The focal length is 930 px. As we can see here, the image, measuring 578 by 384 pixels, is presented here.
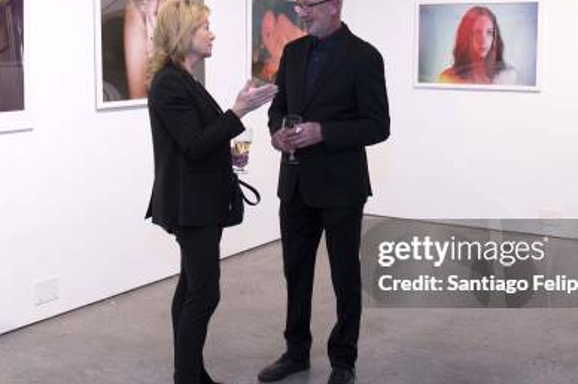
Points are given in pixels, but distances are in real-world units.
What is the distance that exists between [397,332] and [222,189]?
7.40ft

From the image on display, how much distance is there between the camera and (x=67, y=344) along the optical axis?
18.6 feet

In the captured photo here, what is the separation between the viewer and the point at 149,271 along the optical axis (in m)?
7.06

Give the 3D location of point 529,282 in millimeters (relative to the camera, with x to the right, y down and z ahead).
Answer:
(1874, 701, 7259)

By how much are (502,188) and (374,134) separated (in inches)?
182

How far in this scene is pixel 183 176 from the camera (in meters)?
4.06

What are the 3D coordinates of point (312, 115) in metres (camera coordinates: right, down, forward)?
(0.12, -0.39, 4.72)

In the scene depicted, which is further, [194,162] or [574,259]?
[574,259]

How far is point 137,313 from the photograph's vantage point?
6.31 metres

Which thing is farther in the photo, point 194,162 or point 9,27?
point 9,27

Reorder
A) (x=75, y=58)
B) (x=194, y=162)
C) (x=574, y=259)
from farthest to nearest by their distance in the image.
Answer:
1. (x=574, y=259)
2. (x=75, y=58)
3. (x=194, y=162)

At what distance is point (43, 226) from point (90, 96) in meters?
0.97

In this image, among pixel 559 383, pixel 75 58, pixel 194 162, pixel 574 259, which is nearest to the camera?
pixel 194 162

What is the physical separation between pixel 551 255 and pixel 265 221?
100 inches

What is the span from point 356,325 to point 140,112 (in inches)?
108

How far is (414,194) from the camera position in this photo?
31.1 ft

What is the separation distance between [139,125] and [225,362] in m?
2.22

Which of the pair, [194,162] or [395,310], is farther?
[395,310]

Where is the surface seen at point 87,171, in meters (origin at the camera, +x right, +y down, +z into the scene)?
(-1.41, -0.14, 6.42)

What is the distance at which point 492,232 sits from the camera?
28.8ft

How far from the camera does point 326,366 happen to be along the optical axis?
17.3ft

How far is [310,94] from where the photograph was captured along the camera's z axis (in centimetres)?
473

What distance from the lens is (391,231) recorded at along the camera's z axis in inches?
365
